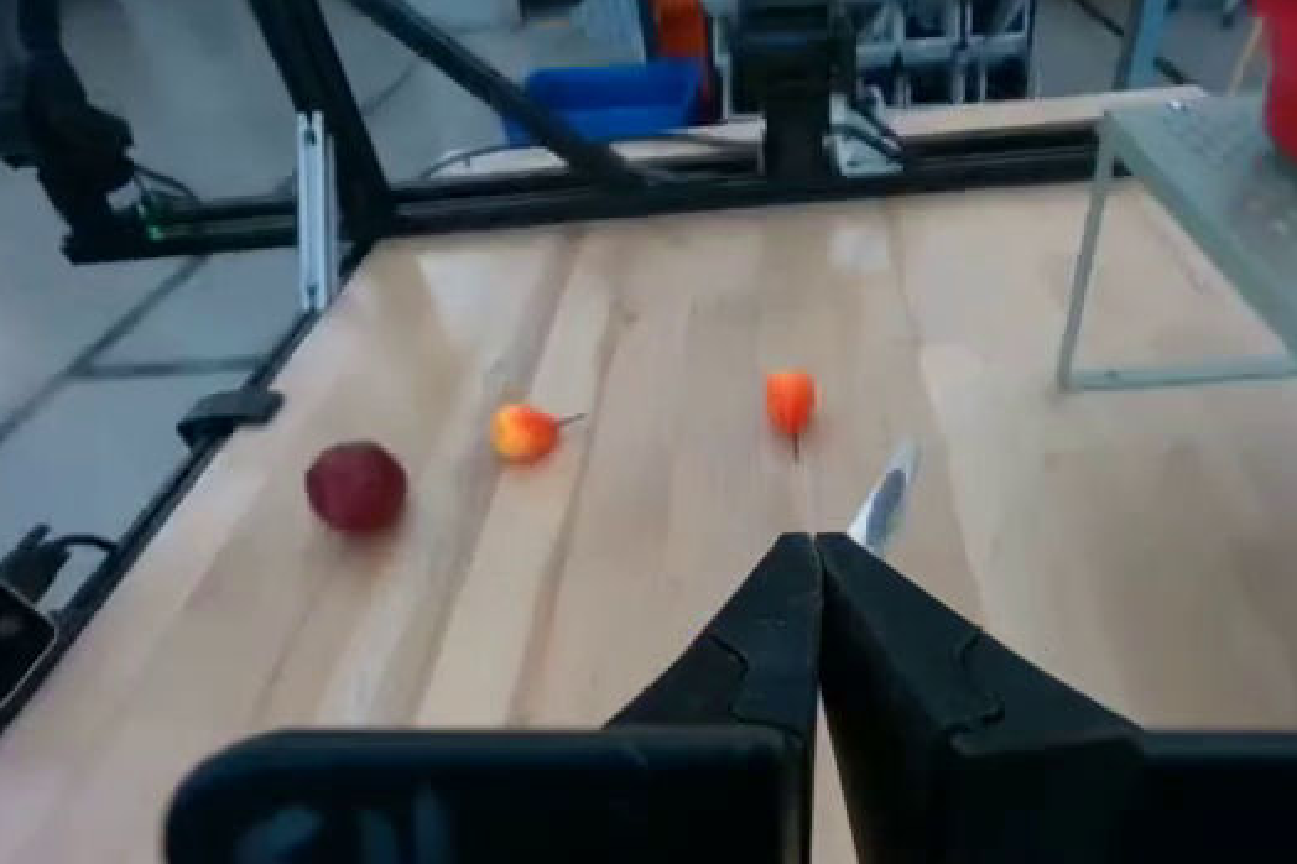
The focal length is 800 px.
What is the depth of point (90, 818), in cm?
30.7
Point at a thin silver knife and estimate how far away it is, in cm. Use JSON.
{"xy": [894, 483], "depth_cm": 39.8}
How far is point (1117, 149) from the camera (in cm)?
33.7
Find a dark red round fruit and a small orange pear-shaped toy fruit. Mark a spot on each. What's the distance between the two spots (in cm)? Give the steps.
Dark red round fruit: pixel (357, 481), depth ≈ 38.5 cm
Small orange pear-shaped toy fruit: pixel (525, 432), depth ≈ 43.0 cm
Difference across the image ≈ 7.5 cm
Depth difference = 43.0 − 38.5 = 4.5 cm
Distance = √(difference across the image² + depth difference²) = √(7.5² + 4.5²) = 8.7 cm
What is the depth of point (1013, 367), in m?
0.462
